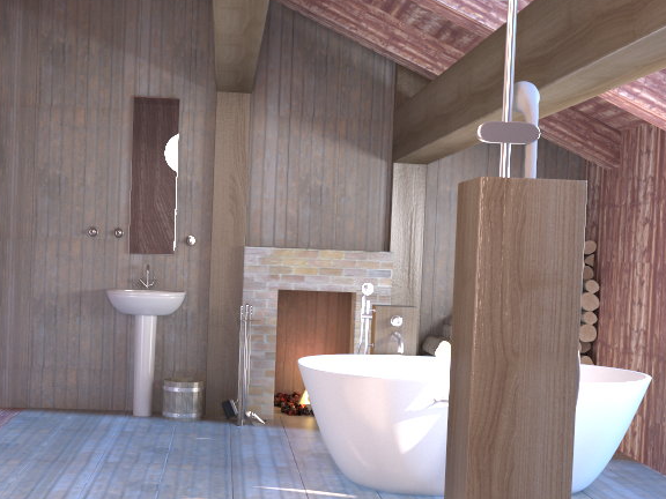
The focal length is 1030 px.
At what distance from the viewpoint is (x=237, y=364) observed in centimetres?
777

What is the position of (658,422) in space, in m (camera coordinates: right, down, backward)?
(2.03, 1.08, -6.53)

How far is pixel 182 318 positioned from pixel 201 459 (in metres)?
1.89

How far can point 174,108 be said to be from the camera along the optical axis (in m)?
7.78

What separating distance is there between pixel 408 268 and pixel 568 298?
17.7 feet

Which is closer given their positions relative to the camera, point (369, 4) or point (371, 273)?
point (369, 4)

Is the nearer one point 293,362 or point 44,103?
point 44,103

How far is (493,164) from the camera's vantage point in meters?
8.08

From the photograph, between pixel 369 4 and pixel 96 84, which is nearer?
pixel 369 4

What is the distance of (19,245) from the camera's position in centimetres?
768

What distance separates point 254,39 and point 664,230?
2841 mm

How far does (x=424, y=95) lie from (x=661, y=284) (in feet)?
6.28

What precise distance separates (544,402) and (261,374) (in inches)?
209

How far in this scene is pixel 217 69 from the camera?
6815 mm

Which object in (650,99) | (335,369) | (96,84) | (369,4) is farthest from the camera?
(96,84)

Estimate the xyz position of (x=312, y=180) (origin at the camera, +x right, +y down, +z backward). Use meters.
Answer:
(-0.16, -0.53, -7.92)

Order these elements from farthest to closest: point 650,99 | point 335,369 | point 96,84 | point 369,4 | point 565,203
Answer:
point 96,84, point 369,4, point 335,369, point 650,99, point 565,203

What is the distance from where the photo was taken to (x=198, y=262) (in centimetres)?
783

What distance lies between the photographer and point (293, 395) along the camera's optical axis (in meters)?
8.77

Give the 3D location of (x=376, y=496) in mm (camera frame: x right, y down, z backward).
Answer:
(228, 1306, -5410)

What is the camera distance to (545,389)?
2500 millimetres

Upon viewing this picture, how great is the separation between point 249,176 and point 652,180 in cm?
291

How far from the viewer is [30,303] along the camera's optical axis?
7689 mm
